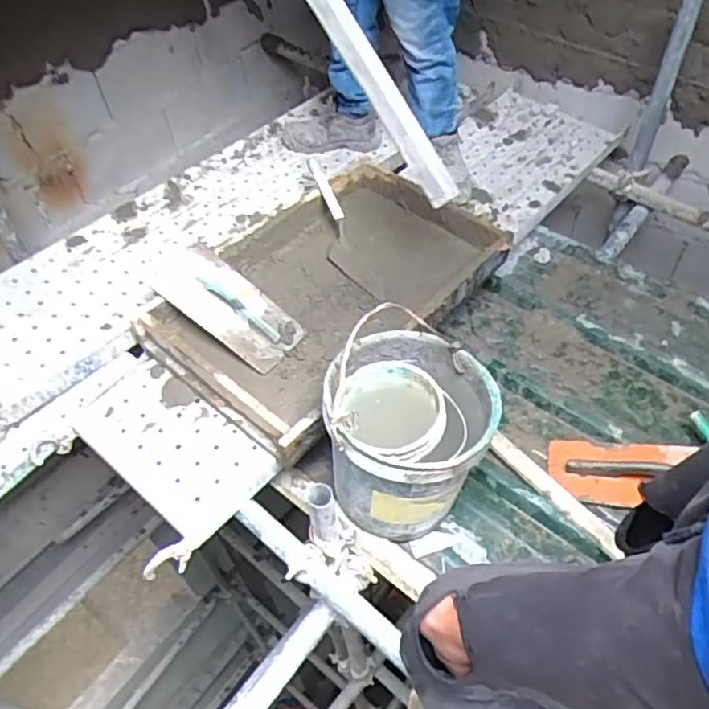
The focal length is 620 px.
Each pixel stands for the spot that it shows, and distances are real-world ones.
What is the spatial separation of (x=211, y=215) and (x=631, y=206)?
1314 millimetres

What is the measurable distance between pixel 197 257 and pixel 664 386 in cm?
115.3

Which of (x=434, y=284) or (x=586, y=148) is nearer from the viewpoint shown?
(x=434, y=284)

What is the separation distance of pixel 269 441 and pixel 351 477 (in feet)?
0.666

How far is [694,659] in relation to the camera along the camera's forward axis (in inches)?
17.83

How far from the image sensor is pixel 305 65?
262.8cm

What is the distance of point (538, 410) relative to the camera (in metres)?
1.467

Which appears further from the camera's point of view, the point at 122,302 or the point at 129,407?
the point at 122,302

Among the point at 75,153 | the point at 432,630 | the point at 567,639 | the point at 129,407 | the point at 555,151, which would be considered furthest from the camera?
the point at 75,153

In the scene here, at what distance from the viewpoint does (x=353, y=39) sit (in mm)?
1353

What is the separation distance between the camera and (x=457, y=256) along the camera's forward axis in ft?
5.155

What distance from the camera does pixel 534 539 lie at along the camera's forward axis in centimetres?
127.9

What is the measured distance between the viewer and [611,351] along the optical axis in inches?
62.09

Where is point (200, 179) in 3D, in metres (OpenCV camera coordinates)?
(-0.468, -0.531, 1.908)

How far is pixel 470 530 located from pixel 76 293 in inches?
43.72

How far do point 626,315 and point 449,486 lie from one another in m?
0.851

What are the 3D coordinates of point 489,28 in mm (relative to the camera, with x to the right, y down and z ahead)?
(481, -1156, 2227)

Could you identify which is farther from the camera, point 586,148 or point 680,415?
point 586,148

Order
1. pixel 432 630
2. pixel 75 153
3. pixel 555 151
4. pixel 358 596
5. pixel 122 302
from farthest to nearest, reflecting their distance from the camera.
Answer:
1. pixel 75 153
2. pixel 555 151
3. pixel 122 302
4. pixel 358 596
5. pixel 432 630

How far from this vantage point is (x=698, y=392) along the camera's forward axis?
1.482 m

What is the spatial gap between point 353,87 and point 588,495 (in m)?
1.259

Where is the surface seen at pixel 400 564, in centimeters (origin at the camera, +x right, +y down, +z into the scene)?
(9.3, 42.2, 124.5)

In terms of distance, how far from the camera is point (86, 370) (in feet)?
4.680
